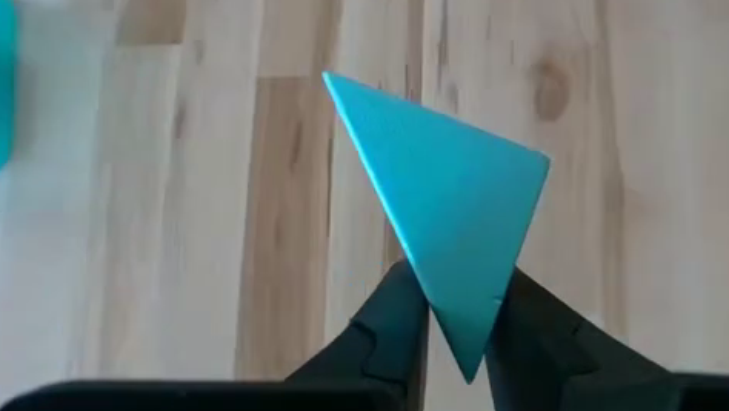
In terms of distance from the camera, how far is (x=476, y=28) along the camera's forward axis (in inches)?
9.93

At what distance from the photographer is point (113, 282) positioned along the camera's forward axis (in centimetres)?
26.7

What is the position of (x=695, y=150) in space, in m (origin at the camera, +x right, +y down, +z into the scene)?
(0.160, -0.027, 0.225)

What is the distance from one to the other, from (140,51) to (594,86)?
0.795 ft

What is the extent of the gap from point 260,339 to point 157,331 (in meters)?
0.053

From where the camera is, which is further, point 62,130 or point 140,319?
point 62,130

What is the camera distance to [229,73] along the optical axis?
27.2cm

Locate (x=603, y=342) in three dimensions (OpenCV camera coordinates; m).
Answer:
(0.034, 0.019, 0.068)

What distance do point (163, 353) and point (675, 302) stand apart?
0.248 meters

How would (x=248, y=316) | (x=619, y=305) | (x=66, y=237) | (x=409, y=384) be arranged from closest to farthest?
(x=409, y=384) < (x=619, y=305) < (x=248, y=316) < (x=66, y=237)

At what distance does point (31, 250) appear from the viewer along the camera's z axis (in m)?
0.278

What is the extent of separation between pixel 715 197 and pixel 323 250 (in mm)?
191

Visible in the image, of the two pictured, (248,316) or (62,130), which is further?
(62,130)

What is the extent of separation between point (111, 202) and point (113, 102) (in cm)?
5.5

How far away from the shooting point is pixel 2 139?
0.281 meters

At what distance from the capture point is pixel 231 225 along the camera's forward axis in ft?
0.855

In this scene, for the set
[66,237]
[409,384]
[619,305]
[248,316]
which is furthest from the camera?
[66,237]

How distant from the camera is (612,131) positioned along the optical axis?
0.233 metres

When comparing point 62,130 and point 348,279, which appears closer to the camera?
point 348,279

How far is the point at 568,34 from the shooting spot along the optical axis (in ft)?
0.799

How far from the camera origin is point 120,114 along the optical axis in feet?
0.918

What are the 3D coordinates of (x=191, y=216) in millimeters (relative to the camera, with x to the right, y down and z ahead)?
(-88, 5, 265)

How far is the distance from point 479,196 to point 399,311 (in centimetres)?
2.5
